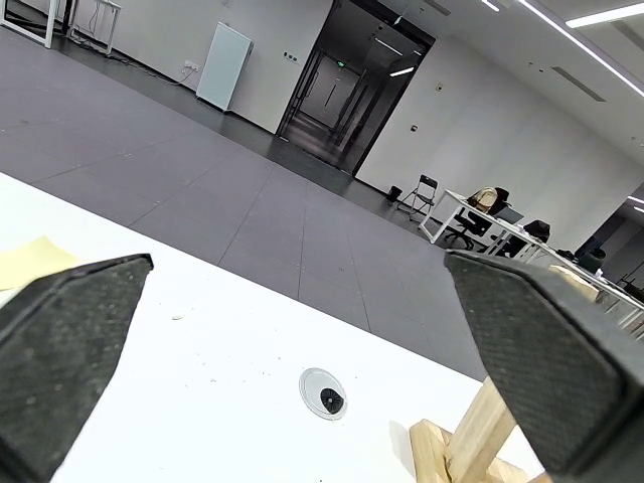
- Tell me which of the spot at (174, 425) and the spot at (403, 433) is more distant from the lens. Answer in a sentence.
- Depth comparison of the spot at (174, 425) and the spot at (403, 433): the farther is the spot at (403, 433).
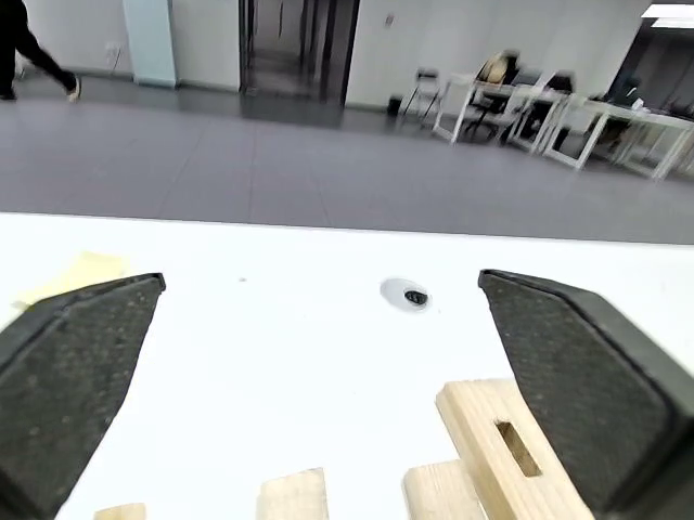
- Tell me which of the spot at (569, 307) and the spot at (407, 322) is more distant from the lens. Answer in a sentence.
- Depth comparison of the spot at (569, 307) and the spot at (407, 322): the farther is the spot at (407, 322).
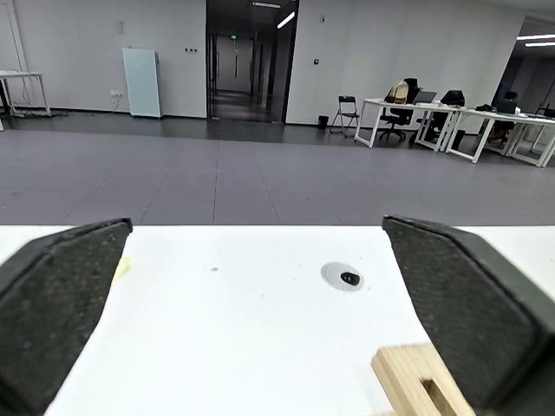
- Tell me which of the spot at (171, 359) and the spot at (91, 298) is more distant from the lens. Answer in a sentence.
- Depth comparison of the spot at (171, 359) and the spot at (91, 298): the farther is the spot at (171, 359).
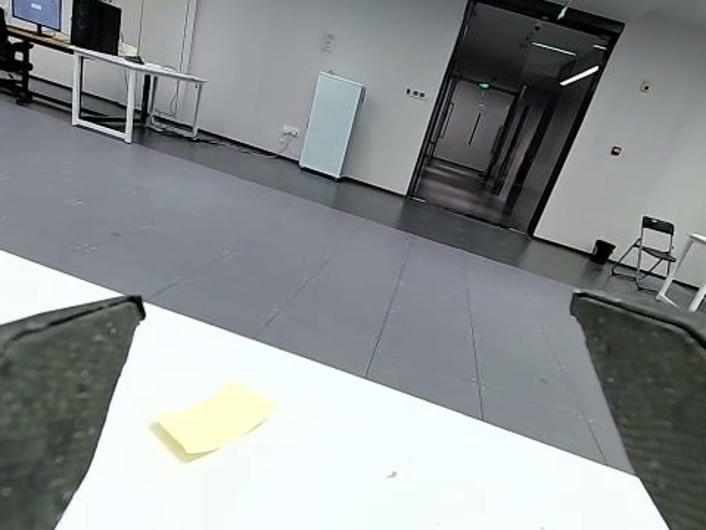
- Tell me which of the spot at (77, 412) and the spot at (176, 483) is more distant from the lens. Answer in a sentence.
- Depth comparison of the spot at (77, 412) and the spot at (176, 483): the farther is the spot at (176, 483).
